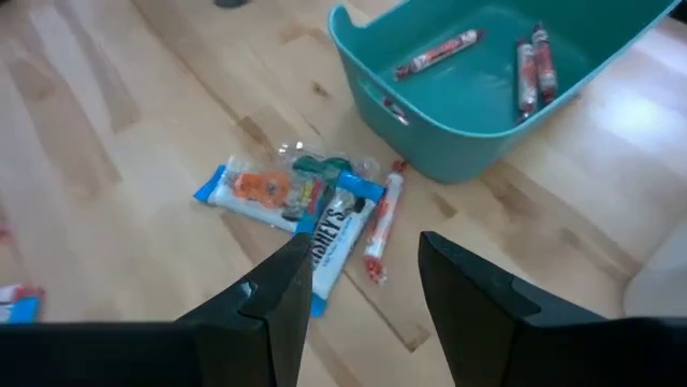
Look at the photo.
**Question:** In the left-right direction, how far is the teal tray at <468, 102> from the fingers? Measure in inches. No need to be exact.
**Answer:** Right by 4 in.

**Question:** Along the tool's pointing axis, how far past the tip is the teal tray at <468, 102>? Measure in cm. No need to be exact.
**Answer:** 19 cm.

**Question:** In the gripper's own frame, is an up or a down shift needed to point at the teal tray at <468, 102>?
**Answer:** Up.

